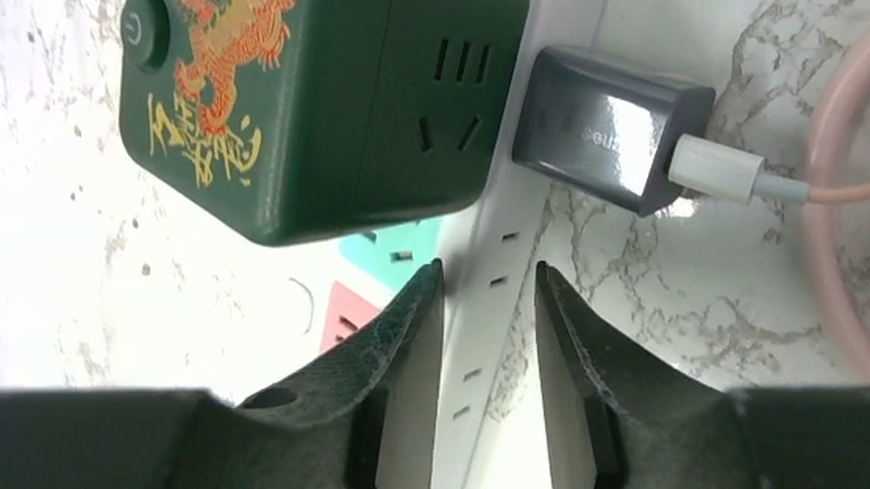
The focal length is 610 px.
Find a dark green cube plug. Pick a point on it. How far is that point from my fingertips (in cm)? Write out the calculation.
Where the fingertips would meet: at (489, 280), depth ~ 14.9 cm
Dark green cube plug: at (317, 67), depth ~ 9.0 cm
Ahead = object depth - fingertip depth = 9.0 - 14.9 = -5.9 cm
Right of the fingertips ~ -2.5 cm
Down from the fingertips ~ -3.9 cm
Distance = sqrt(ahead**2 + right**2 + down**2) = sqrt((-5.9)**2 + (-2.5)**2 + (-3.9)**2) = 7.5 cm
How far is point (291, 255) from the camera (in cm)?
19.0
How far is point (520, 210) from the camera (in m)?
0.156
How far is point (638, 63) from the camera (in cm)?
14.6
